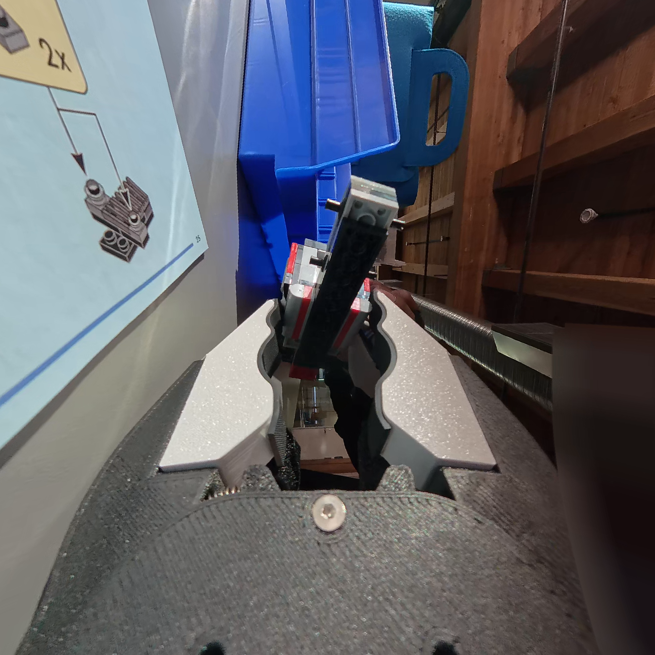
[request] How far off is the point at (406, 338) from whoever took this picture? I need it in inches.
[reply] 4.0
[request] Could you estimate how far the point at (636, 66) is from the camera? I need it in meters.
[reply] 2.185
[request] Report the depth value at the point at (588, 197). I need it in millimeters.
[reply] 2615
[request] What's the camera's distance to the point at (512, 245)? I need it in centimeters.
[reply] 366.6
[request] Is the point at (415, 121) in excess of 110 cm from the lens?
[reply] No.
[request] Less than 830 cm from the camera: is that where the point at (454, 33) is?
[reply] Yes.
